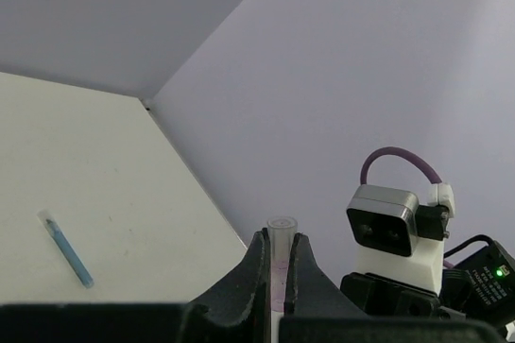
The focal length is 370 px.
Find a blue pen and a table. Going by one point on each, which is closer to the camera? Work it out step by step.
Blue pen: pixel (67, 248), depth: about 47.8 cm
Table: pixel (124, 167), depth: about 67.7 cm
Compare the depths: 47.8 < 67.7
Closer to the camera: blue pen
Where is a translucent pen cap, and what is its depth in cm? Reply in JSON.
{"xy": [282, 228], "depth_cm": 13.9}
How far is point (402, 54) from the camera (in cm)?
75.7
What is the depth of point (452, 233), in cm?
77.0
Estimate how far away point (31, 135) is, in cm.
55.4
